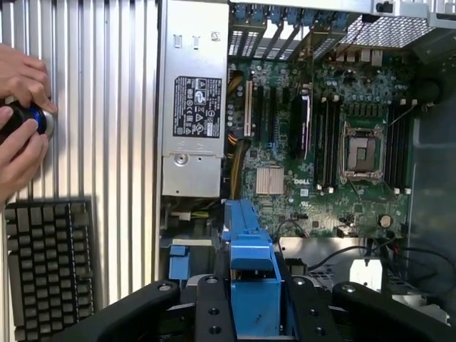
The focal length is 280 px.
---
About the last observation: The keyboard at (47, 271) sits 44.0 cm from the camera.
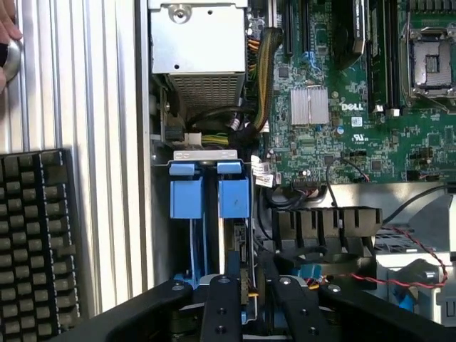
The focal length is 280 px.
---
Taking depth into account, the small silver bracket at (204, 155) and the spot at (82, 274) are 26.4 cm apart.
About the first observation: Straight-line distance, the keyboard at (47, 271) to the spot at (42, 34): 38.2 cm.
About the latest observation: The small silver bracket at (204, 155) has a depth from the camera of 19.6 cm.
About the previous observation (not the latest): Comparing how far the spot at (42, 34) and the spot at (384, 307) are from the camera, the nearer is the spot at (384, 307).
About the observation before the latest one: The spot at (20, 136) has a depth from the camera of 39.9 cm.
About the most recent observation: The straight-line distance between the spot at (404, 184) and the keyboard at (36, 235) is 44.9 cm.
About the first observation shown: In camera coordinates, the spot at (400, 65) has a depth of 47.1 cm.
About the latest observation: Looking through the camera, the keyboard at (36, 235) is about 32.1 cm away.
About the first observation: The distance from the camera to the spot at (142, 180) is 47.4 cm.
